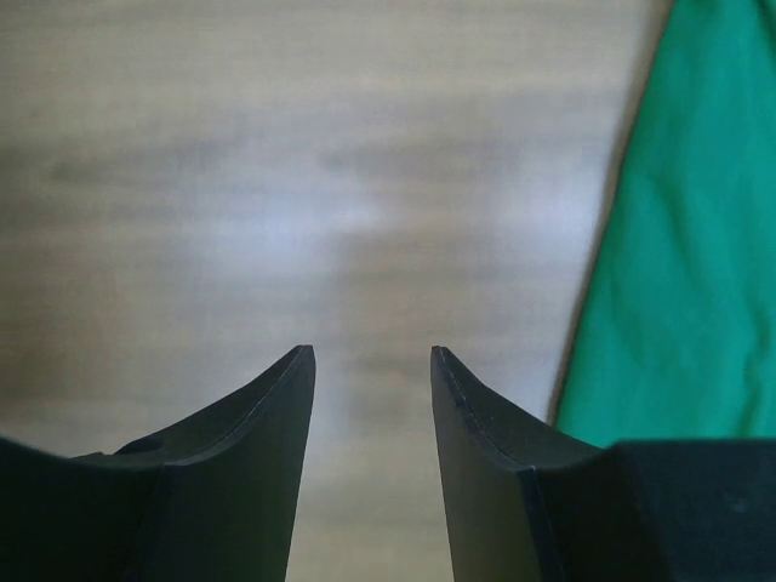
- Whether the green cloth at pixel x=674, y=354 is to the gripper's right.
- Yes.
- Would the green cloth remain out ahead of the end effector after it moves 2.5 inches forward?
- No.
